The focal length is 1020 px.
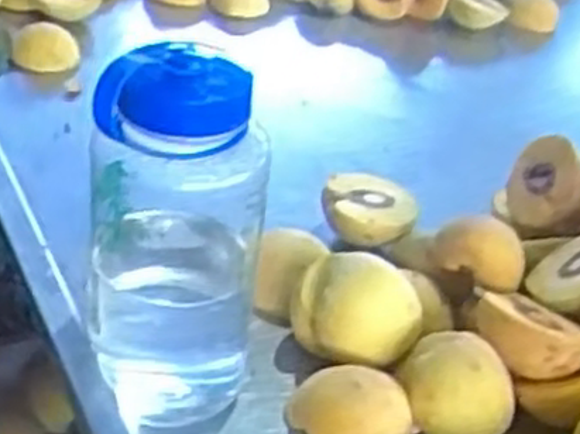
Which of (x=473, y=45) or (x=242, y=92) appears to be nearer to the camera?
(x=242, y=92)

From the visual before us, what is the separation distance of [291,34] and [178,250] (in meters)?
0.577

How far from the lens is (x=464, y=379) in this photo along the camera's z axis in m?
0.573

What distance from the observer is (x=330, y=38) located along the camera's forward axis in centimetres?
113.3

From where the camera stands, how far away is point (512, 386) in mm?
584

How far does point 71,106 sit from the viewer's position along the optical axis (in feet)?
2.925

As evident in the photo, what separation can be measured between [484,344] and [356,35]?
2.020 ft

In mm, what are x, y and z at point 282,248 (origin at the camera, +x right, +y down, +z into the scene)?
(-5, 21, 678)

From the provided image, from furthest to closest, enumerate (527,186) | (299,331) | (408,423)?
1. (527,186)
2. (299,331)
3. (408,423)

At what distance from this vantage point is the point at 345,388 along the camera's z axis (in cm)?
58.1

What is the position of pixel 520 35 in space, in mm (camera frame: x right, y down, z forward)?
(253, -199, 1148)

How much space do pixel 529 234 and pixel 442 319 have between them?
12.1 cm

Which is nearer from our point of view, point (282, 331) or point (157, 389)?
point (157, 389)

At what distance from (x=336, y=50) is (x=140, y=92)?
2.140ft

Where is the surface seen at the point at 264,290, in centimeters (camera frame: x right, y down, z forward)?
(-1.7, 4.9, 66.9)

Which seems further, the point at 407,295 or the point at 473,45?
the point at 473,45

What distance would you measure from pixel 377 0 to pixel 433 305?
1.870ft

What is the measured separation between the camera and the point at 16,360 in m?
0.820

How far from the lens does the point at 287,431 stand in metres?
0.582

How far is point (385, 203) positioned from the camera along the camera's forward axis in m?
0.736

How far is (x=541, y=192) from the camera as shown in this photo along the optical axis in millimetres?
740

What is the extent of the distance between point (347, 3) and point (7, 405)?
60.4cm

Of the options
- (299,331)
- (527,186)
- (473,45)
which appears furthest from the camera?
(473,45)
